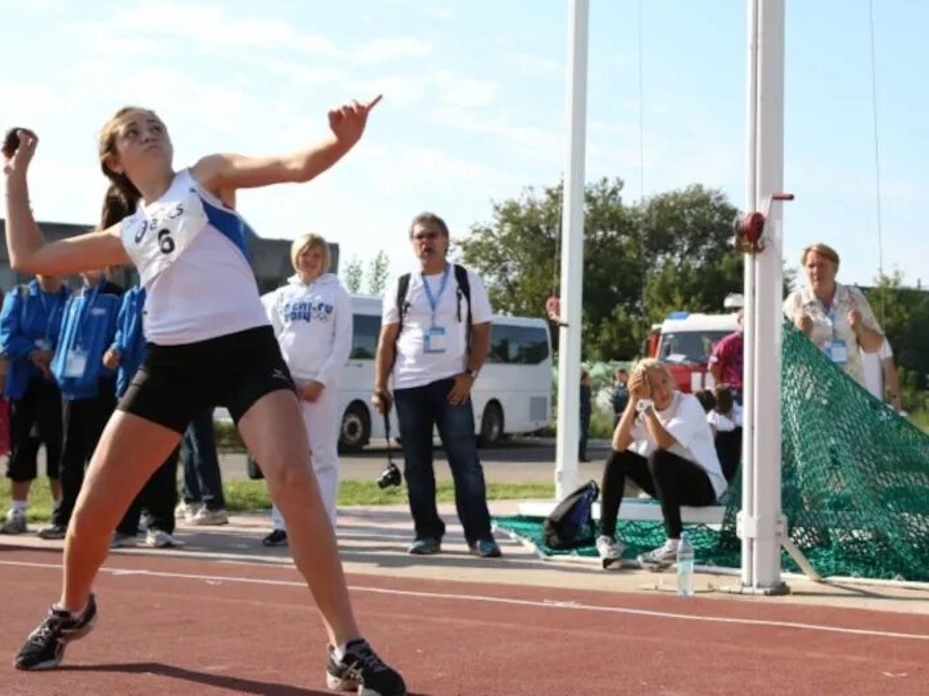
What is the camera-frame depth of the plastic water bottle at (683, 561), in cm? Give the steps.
Edge pixels: (685, 533), (683, 596)
Physical size across the view ≈ 32.1 cm
Apparent size = √((685 − 683)² + (596 − 533)²) = 63 px
Focal length ≈ 1800 px
Distance from the camera = focal length × physical size ÷ apparent size = 1800 × 32.1 ÷ 63 = 917.1 cm
